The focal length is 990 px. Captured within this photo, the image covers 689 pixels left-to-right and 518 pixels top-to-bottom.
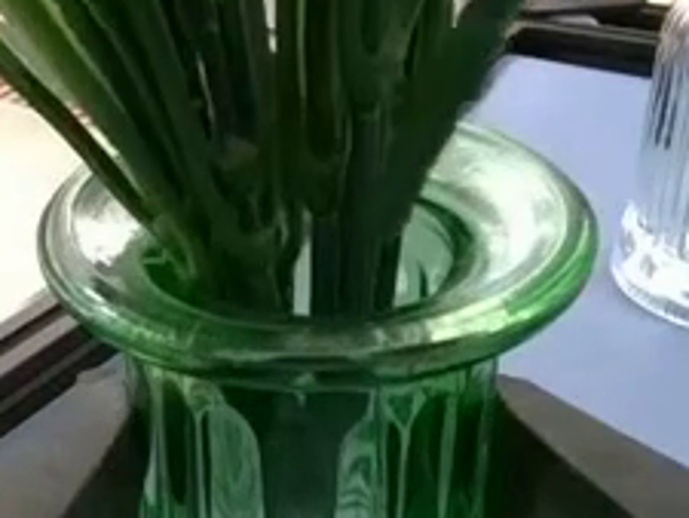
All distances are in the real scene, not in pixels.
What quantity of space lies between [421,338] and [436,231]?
0.65 inches

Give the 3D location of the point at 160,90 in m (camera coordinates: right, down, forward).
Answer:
(-0.014, -0.013, 0.074)

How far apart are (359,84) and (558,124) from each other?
38.5 cm

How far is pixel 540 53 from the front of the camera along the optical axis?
536 mm

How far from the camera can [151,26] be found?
7.2 cm

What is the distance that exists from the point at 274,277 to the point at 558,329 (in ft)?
0.785

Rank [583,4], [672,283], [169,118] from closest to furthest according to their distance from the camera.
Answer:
1. [169,118]
2. [672,283]
3. [583,4]

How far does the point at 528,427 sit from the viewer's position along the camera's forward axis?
94 millimetres

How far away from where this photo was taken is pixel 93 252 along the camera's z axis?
0.088 m

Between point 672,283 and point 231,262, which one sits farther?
point 672,283

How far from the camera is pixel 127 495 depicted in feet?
0.293

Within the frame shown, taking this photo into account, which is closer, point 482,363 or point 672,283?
point 482,363

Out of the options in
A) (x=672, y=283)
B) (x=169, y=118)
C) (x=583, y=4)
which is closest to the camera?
(x=169, y=118)

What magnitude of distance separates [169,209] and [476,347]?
0.027m

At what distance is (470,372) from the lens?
9.0 cm

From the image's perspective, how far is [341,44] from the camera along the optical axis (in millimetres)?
75

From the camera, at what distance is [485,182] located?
0.099m

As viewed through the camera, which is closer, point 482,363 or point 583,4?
point 482,363

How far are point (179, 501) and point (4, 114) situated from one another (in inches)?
111.43

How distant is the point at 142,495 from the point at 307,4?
5.1 centimetres

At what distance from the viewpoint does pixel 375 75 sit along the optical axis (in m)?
0.076

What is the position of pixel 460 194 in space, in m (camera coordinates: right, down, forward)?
(0.011, -0.006, 0.098)

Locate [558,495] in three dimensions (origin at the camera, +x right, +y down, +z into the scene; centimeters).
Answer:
(1.8, 2.0, 8.7)
